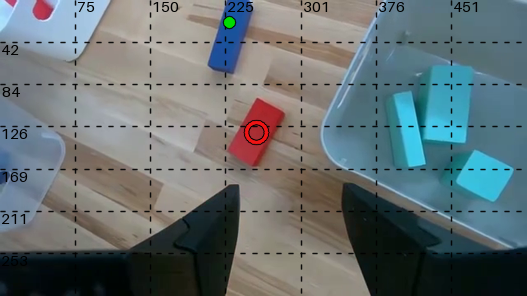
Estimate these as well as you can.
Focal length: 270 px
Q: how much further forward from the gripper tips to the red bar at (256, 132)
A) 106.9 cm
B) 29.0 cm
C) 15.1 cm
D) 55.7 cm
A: C
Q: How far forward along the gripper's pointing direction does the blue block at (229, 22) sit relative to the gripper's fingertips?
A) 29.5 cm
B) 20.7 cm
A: B
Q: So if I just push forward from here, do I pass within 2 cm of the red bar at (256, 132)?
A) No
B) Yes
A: A
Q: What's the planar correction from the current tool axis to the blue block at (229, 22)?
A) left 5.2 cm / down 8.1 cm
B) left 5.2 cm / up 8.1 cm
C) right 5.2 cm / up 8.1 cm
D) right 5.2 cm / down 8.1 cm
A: B
